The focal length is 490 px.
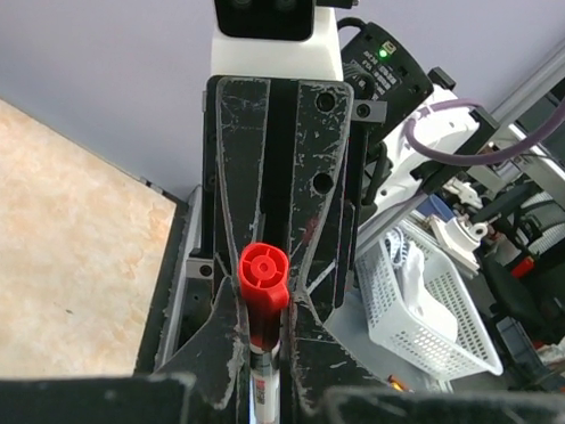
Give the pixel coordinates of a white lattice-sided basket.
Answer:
(431,311)

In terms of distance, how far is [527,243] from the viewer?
4.21 m

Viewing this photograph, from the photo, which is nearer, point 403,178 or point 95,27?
point 403,178

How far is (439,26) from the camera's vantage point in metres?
0.70

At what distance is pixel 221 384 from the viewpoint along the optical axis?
0.07 metres

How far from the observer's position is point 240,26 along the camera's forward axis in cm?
20.7

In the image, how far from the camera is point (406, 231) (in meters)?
1.11

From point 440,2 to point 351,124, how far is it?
21.72 inches

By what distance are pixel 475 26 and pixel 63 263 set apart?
625mm

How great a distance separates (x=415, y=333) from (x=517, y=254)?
3716 millimetres

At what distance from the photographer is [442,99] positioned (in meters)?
0.50

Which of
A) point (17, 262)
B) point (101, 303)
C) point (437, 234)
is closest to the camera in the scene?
point (17, 262)

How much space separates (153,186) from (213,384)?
761 millimetres

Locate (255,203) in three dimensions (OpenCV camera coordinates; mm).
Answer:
(-10, -3, 186)

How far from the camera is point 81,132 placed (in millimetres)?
748

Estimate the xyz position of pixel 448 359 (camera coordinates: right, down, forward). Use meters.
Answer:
(0.300, 0.268, 0.894)

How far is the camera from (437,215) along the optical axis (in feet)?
4.97

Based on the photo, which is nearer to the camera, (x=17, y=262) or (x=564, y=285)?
(x=17, y=262)
